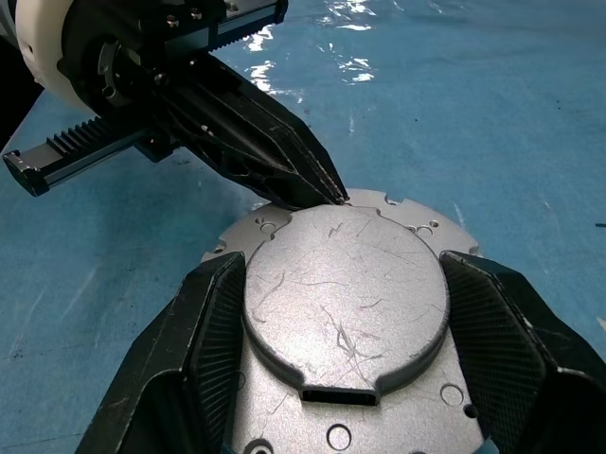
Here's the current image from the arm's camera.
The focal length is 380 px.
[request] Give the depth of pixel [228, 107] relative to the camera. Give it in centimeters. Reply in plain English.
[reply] In this image, the depth of pixel [228, 107] is roughly 11.8 cm.
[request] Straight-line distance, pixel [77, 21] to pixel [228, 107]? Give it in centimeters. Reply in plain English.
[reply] As the crow flies, pixel [77, 21] to pixel [228, 107] is 5.4 cm.
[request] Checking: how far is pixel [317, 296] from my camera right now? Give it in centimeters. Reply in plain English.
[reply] The depth of pixel [317, 296] is 9.1 cm.
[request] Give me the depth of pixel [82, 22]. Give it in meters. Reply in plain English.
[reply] Pixel [82, 22] is at a depth of 0.115 m.
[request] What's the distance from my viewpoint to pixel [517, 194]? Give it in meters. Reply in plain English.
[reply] The estimated depth of pixel [517, 194] from the camera is 0.190 m.
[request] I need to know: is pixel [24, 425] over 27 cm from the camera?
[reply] nope
